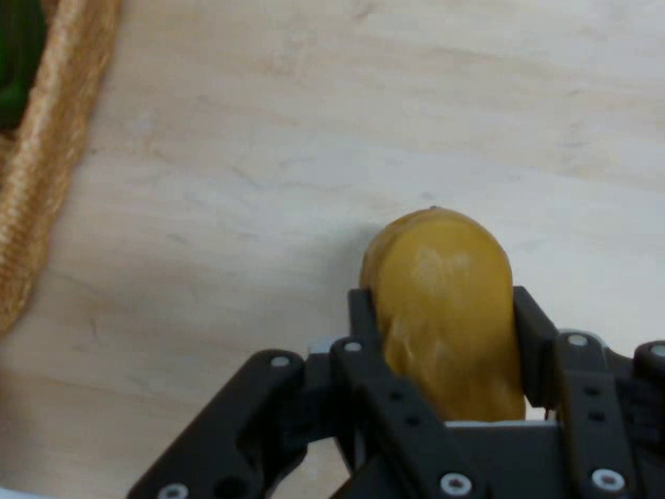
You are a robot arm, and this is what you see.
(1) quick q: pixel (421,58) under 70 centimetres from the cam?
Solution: yes
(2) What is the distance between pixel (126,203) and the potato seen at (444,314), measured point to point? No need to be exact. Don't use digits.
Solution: seventeen centimetres
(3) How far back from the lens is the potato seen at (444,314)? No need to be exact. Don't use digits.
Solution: seventeen centimetres
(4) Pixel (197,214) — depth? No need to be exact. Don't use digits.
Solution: twenty-nine centimetres
